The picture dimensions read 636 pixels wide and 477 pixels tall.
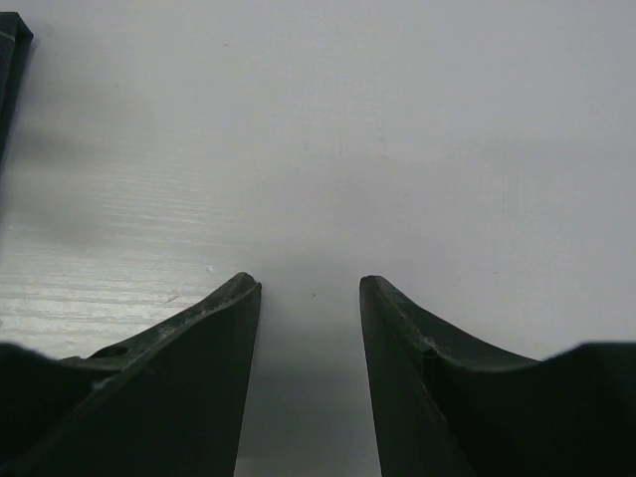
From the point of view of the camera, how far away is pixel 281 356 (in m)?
0.15

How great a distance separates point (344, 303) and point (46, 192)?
0.12 meters

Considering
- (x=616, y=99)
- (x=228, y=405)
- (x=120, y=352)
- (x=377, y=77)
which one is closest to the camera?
(x=120, y=352)

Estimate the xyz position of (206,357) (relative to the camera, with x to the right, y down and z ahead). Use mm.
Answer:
(-23, 25, 81)

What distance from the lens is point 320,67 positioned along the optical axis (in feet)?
0.62

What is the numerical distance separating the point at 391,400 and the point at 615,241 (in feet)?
0.54

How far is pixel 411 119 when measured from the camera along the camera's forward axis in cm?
18.9

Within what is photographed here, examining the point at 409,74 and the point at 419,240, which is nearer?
the point at 419,240

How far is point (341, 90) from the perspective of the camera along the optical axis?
18.7 centimetres

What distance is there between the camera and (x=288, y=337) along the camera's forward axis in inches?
5.95

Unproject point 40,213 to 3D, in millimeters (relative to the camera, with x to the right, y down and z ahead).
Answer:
(-106, -9, 147)

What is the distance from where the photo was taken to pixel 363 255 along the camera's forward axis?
0.17m

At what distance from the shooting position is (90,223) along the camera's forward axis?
14.9cm

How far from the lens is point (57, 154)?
0.505 feet

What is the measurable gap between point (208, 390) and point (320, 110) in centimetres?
13.8

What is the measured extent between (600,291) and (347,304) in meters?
0.12

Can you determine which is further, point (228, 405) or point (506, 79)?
point (506, 79)

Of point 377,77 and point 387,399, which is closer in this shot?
point 387,399

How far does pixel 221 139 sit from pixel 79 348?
0.320ft

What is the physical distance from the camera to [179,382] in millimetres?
63

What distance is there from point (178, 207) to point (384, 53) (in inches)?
5.06

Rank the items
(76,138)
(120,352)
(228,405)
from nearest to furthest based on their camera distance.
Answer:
1. (120,352)
2. (228,405)
3. (76,138)

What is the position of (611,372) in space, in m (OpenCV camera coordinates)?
(0.025, 0.011, 0.033)
